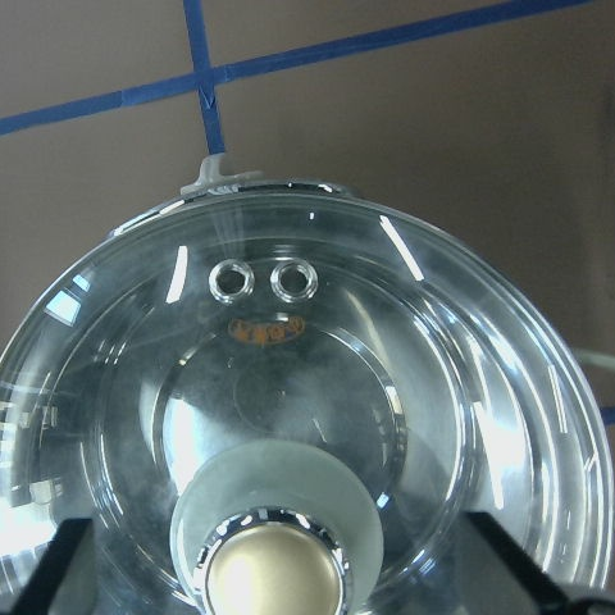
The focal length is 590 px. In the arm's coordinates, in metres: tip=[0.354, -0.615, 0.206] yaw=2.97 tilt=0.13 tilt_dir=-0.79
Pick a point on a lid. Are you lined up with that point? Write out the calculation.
Lid: pixel (379, 355)
Going straight down, the gripper lands at: (273, 514)
Error right in the image ≈ 0.048 m
Error up in the image ≈ 0.032 m
Image right, in the arm's axes = (cos(yaw), sin(yaw)) = (cos(2.97), sin(2.97)) = (-0.985, 0.171)
Image up, in the arm's axes = (-sin(yaw), cos(yaw)) = (-0.171, -0.985)
Move = error right · image right + error up · image up = 0.048 · (-0.985, 0.171) + 0.032 · (-0.171, -0.985) = (-0.053, -0.023) m
New position = tip + move = (0.354, -0.615) + (-0.053, -0.023) = (0.301, -0.638) m
Length of the move = √((-0.053)² + (-0.023)²) = 0.058 m
Lined up (within 0.02 m)? 0.058 ≥ 0.02, so no
